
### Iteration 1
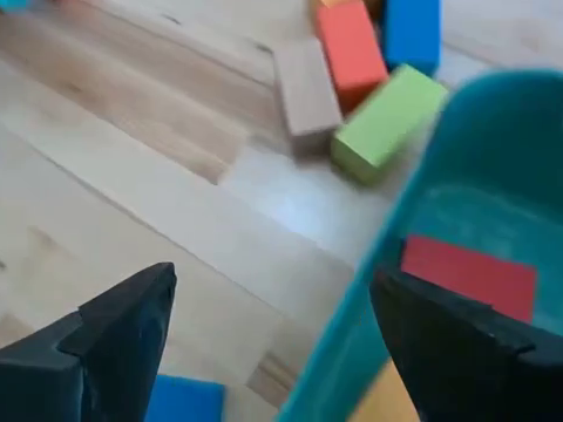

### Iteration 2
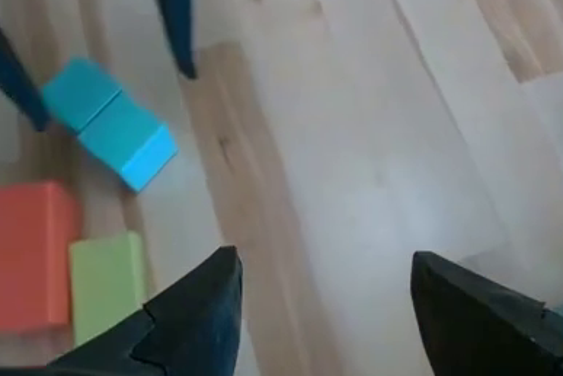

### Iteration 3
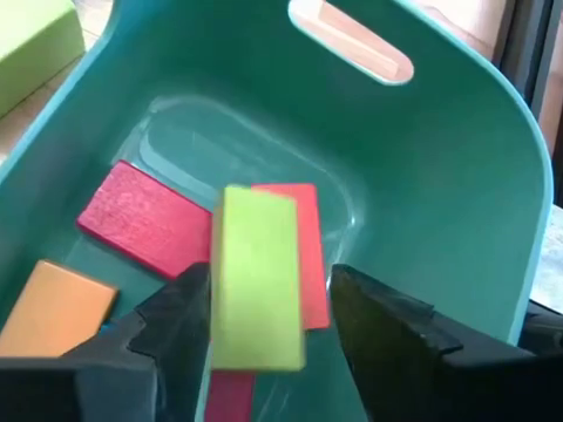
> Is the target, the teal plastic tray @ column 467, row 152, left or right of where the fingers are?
Measured against the claw, the teal plastic tray @ column 467, row 152 lies right.
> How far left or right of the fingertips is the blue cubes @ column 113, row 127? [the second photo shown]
The TCP must translate sideways to align with the blue cubes @ column 113, row 127, by 0.089m to the left.
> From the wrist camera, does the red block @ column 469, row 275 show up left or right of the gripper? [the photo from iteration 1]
To grasp the red block @ column 469, row 275, the jaws have to slide right.
